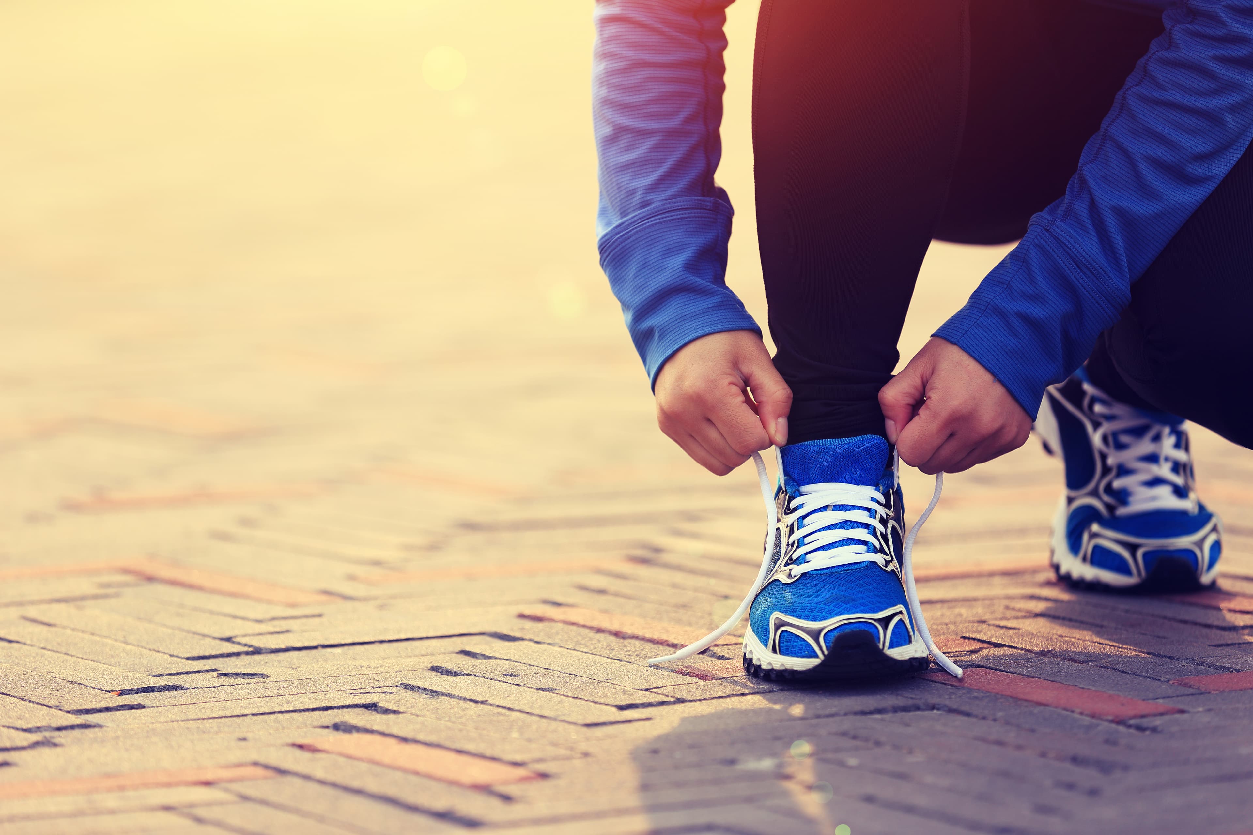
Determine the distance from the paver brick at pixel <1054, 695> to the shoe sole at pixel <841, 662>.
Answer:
11.6cm
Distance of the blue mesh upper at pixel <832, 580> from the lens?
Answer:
112.3cm
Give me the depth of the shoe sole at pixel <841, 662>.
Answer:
110.0cm
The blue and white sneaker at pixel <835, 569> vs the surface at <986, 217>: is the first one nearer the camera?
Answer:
Yep
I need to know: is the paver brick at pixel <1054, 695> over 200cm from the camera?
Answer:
Nope
